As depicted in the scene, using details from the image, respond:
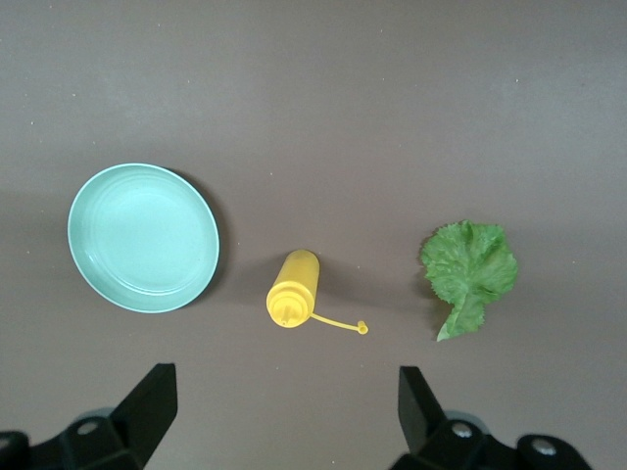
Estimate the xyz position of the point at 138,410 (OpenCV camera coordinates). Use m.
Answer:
(-0.055, 0.054, 0.117)

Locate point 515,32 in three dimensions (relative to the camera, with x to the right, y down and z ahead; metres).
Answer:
(0.232, -0.237, 0.435)

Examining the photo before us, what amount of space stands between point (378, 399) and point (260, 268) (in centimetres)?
25.8

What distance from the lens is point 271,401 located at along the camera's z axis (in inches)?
22.00

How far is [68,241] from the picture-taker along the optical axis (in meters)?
0.52

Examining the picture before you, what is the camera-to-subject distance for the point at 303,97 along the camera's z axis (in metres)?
0.46

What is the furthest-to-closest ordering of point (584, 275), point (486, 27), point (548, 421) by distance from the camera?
point (548, 421) → point (584, 275) → point (486, 27)

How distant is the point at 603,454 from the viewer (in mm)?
554

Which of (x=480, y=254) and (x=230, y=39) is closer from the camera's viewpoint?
(x=230, y=39)

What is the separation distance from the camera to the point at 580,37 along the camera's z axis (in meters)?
0.43

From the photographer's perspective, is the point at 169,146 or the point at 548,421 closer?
the point at 169,146

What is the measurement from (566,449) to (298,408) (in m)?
0.52

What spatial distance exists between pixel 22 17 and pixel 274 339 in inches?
20.20

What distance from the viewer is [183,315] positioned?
1.751 feet

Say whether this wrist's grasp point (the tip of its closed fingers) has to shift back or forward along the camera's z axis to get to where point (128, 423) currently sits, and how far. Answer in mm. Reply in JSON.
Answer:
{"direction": "back", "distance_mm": 51}

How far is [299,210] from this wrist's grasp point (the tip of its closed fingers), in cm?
34.2

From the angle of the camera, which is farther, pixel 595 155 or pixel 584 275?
pixel 584 275

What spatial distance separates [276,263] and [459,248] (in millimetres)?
239

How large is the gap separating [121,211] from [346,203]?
0.969 ft

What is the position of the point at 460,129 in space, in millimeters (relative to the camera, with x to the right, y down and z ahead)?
(177, -131, 461)

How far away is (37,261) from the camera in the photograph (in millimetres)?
525

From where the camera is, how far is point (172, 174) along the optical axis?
18.34 inches

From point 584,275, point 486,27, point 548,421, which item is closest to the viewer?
point 486,27

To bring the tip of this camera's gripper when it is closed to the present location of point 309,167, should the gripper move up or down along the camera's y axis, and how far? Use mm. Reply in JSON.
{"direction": "up", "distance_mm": 147}

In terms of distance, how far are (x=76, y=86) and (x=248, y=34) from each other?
227mm

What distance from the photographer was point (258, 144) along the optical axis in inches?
18.74

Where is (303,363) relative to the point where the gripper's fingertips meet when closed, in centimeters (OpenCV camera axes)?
(-0.7, 12.2, 37.9)
